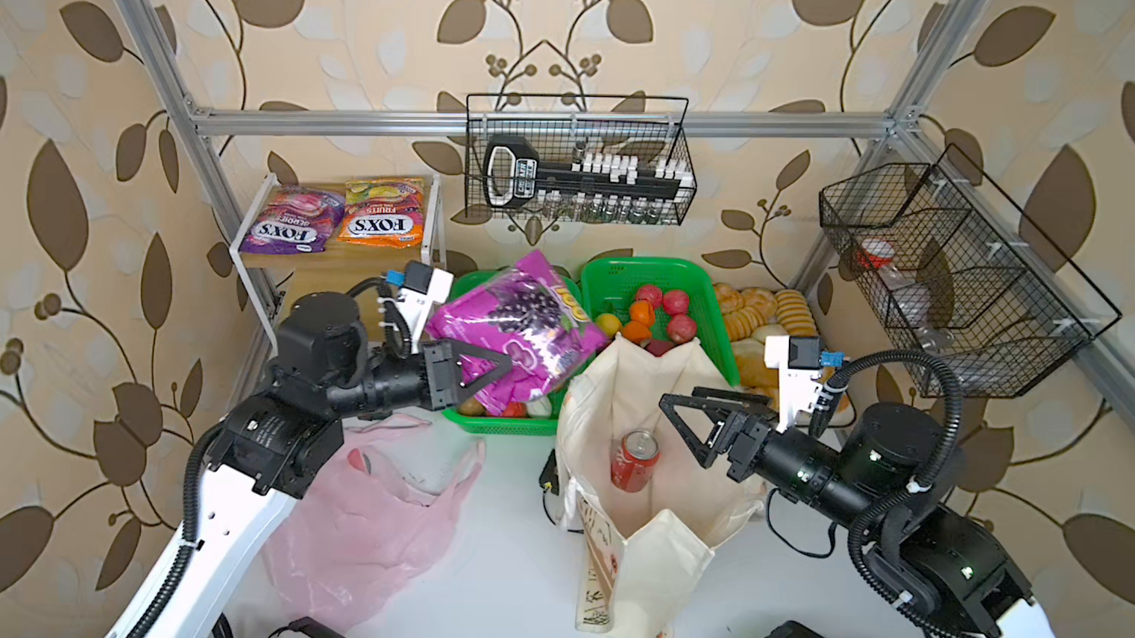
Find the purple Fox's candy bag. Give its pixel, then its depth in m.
(286, 220), 0.844 m
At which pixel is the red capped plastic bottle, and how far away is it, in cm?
(878, 253), 81.7 cm
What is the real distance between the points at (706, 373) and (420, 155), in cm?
62.4
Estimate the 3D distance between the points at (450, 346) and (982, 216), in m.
0.761
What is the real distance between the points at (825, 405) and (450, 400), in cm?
34.8
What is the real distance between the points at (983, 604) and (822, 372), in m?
0.206
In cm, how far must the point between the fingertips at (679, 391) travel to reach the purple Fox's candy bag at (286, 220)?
62.9
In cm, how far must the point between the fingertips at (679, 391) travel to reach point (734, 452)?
8.1
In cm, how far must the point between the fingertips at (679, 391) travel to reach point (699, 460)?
9.7
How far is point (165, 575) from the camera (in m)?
0.402
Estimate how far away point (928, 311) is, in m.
0.807
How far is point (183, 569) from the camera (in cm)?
40.0
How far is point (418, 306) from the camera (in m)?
0.544
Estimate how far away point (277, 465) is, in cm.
42.9
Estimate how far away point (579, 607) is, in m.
0.819
